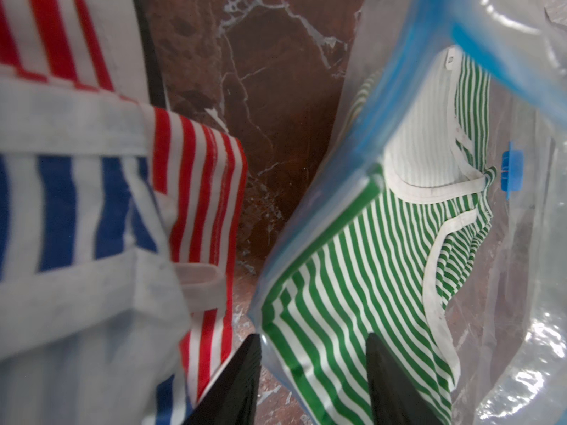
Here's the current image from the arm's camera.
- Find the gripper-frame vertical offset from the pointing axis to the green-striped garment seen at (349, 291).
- It's 0.028 metres down in the gripper's frame.
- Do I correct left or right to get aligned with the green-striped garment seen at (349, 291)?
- It's right for the green-striped garment seen at (349, 291).
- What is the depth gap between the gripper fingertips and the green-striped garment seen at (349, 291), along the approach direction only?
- About 0.056 metres along the axis.
